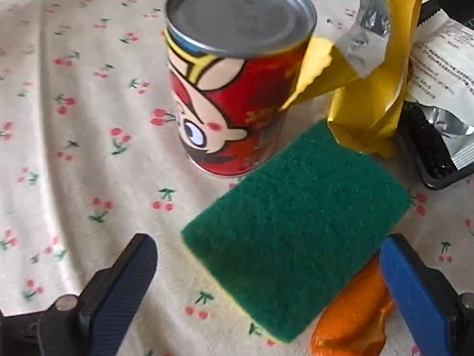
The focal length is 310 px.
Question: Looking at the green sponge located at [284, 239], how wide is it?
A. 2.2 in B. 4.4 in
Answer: A

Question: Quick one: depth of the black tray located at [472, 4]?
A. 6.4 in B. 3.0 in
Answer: A

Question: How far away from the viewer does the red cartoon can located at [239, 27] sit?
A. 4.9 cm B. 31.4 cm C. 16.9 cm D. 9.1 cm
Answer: D

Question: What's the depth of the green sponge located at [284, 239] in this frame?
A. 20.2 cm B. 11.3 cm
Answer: B

